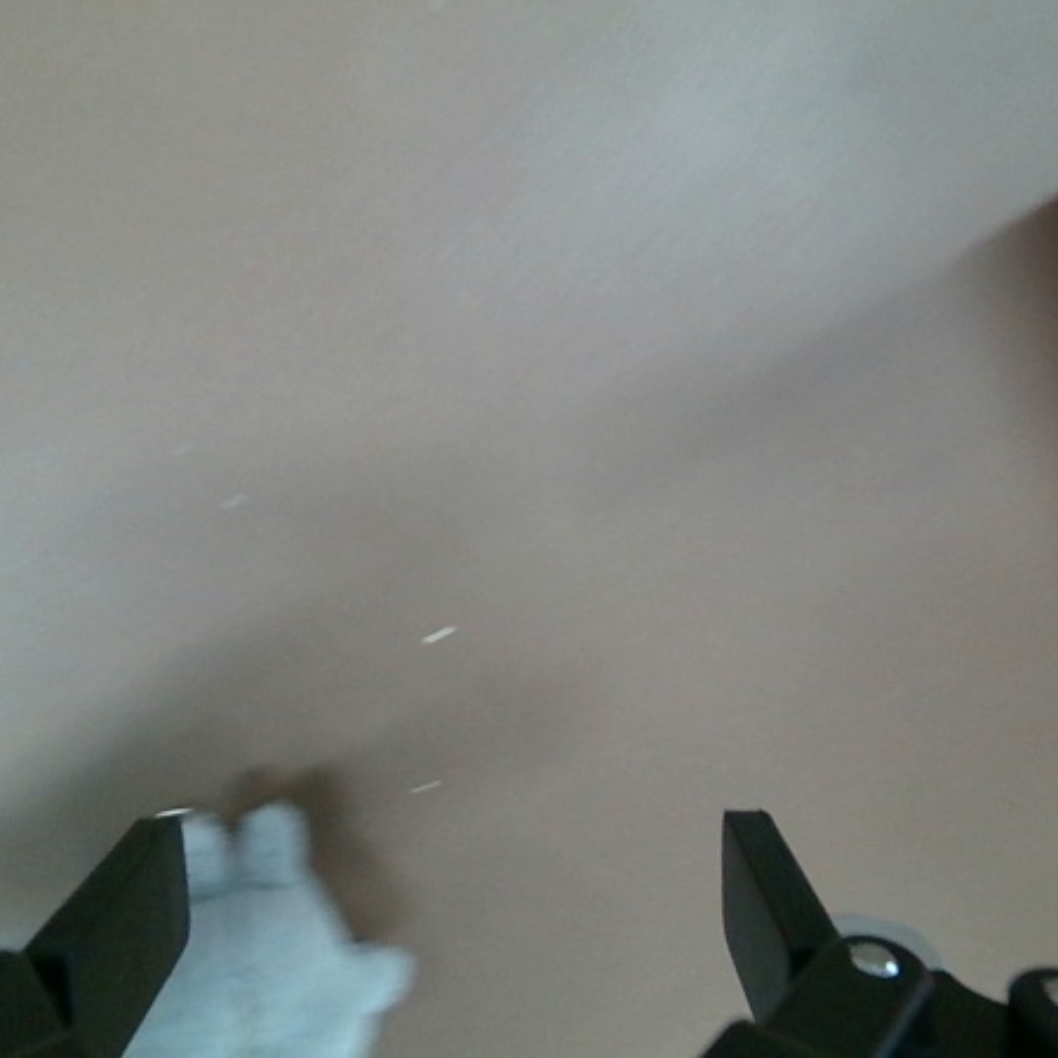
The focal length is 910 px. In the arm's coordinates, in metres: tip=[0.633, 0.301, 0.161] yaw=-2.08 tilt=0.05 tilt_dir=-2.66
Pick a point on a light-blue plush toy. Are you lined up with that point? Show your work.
Light-blue plush toy: at (271, 981)
Where the gripper would land: (463, 605)
Error right in the image ≈ -0.056 m
Error up in the image ≈ -0.091 m
Image right, in the arm's axes = (cos(yaw), sin(yaw)) = (cos(-2.08), sin(-2.08)) = (-0.487, -0.873)
Image up, in the arm's axes = (-sin(yaw), cos(yaw)) = (0.873, -0.487)
Move = error right × image right + error up × image up = -0.056 × (-0.487, -0.873) + (-0.091) × (0.873, -0.487) = (-0.052, 0.093) m
Target = tip + move = (0.633, 0.301) + (-0.052, 0.093) = (0.581, 0.394) m
Length of the move = √((-0.052)² + 0.093²) = 0.107 m
Lined up (within 0.02 m)? 0.107 ≥ 0.02, so no
